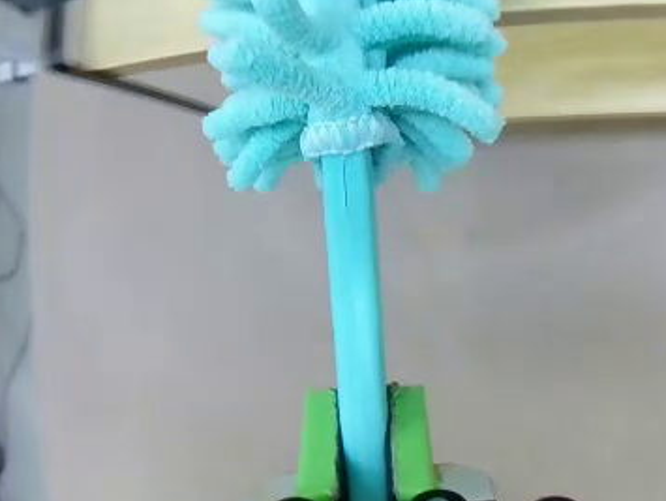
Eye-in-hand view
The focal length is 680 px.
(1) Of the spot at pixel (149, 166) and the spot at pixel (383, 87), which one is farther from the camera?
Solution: The spot at pixel (149, 166).
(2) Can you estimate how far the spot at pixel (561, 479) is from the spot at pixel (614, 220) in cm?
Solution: 21.0 centimetres.
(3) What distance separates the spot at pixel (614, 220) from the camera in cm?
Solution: 49.4 centimetres.
